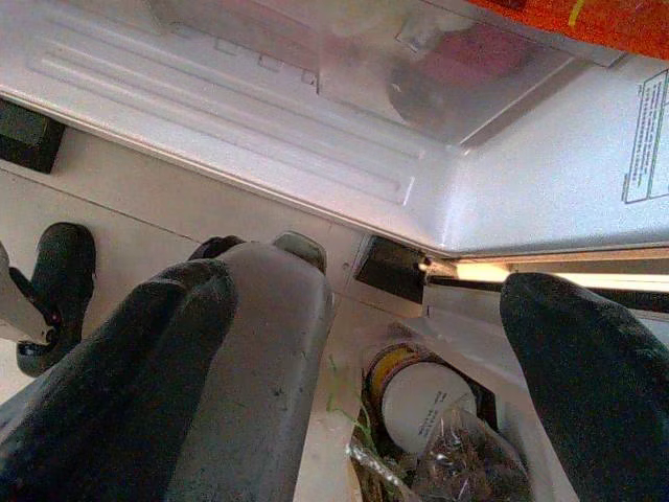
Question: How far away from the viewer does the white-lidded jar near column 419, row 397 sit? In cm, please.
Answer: ~48 centimetres

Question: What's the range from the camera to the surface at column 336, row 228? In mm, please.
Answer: ~585 millimetres

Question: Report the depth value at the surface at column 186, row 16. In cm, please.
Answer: ~42 centimetres

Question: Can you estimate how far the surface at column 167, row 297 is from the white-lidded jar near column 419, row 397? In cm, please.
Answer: ~46 centimetres

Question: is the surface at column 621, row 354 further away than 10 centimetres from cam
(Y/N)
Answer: N

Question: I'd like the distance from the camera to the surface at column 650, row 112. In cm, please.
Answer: ~21 centimetres

